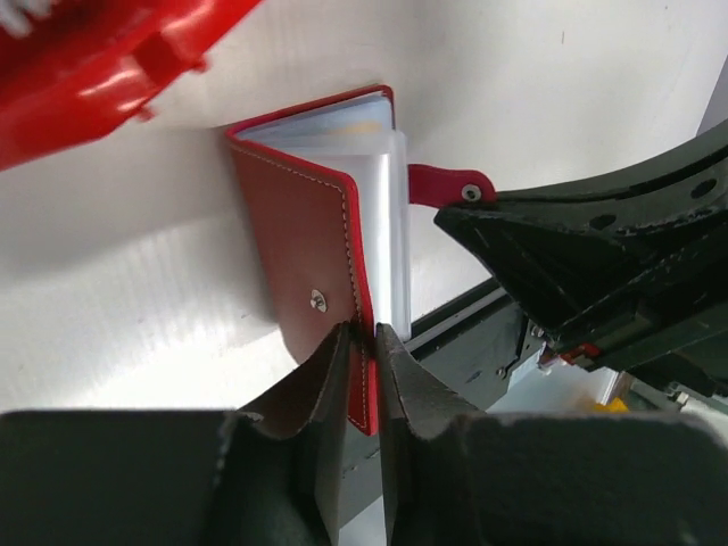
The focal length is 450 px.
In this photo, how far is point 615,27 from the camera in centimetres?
32.4

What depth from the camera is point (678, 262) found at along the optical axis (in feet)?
0.49

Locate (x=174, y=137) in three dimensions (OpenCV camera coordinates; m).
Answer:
(-0.069, -0.051, 0.157)

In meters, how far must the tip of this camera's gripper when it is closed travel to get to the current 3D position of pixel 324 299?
0.02

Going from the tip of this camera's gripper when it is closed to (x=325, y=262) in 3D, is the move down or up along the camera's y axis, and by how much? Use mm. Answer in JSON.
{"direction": "up", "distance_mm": 23}

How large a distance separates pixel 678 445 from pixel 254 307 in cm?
19.9

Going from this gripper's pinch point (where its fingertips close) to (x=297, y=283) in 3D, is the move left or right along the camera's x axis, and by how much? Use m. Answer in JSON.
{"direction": "left", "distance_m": 0.026}

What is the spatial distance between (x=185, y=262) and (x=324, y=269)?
6.8 centimetres

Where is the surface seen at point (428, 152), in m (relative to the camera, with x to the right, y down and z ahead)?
(0.033, -0.071, 0.247)

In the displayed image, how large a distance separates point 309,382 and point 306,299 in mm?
86

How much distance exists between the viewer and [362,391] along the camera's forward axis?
0.16m

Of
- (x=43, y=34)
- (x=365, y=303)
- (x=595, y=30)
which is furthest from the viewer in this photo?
(x=595, y=30)

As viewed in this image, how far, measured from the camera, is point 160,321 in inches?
7.25

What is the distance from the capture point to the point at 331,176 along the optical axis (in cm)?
12.4

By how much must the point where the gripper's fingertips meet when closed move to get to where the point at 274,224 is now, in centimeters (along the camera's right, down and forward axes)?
(-3.4, -3.8, 1.8)

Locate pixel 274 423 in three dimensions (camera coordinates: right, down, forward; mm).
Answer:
(-15, 22, 69)

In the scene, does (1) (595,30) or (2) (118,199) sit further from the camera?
(1) (595,30)

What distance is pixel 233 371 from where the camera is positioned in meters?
0.22

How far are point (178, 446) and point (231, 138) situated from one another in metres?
0.15

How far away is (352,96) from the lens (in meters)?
0.20

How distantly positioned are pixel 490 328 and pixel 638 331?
21.4cm

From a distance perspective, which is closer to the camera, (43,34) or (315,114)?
(43,34)

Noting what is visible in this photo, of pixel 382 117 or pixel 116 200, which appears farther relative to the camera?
pixel 382 117

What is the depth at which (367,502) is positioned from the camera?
36.1cm

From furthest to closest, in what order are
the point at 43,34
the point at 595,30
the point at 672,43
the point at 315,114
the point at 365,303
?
the point at 672,43, the point at 595,30, the point at 315,114, the point at 365,303, the point at 43,34

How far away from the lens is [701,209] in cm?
14.6

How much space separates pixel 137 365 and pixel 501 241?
171 mm
